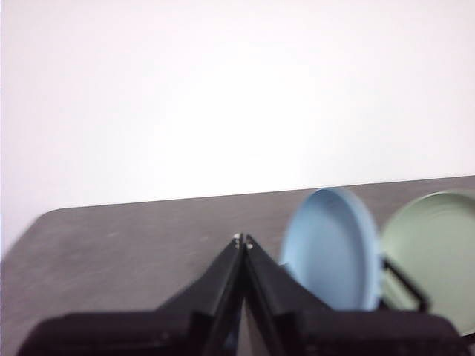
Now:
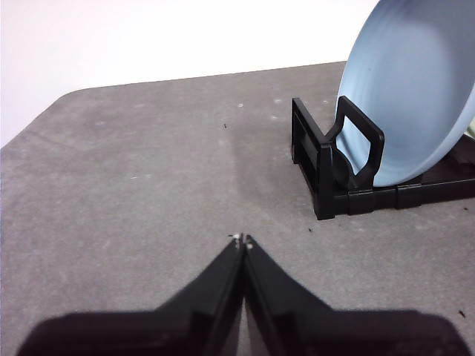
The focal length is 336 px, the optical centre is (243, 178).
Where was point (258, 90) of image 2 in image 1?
[220, 219]
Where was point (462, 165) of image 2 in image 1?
hidden
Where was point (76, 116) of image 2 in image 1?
[54, 244]
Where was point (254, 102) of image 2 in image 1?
[217, 234]
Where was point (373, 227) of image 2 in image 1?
out of view
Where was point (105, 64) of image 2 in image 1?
[83, 188]
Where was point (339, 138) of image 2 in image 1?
hidden
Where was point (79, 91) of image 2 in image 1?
[56, 210]
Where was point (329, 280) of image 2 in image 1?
out of view
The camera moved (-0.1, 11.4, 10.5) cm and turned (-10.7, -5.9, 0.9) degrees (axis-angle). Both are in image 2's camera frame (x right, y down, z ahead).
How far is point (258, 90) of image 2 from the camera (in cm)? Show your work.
Match in image 1: (220, 219)
Lens distortion: small
Corrected for the turn = (220, 219) rotated by (10.7, 5.9, -0.9) degrees = (255, 156)
Disparity in y = 156 − 90 = 66 px
Pixels from centre = 156 − 178 = -22 px
Depth = (focal length × move down − pixels from centre × move ahead) / disparity = (336 × 11.4 − (-22) × 10.5) / 66 = (3830.4 − (-231)) / 66 = 4061.4 / 66 = 61.5 cm
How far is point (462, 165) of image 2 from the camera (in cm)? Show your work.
Match in image 1: hidden, so can't triangulate
Depth by eye ≈ 35.1 cm
